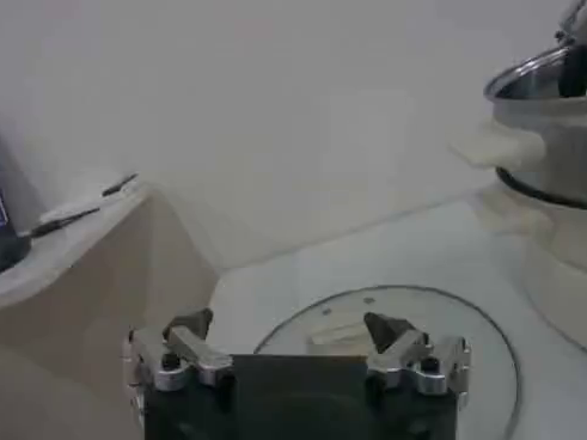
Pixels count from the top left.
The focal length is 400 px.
Query: Who is nearer to the camera, pixel (89,334) or pixel (539,347)?
Result: pixel (539,347)
Query: Is the distance from the camera to pixel (30,283) greater than the distance to pixel (436,195)?
Result: no
Query: For pixel (441,121) and pixel (415,292), how much farther from the camera is the first?
Result: About 14.8 cm.
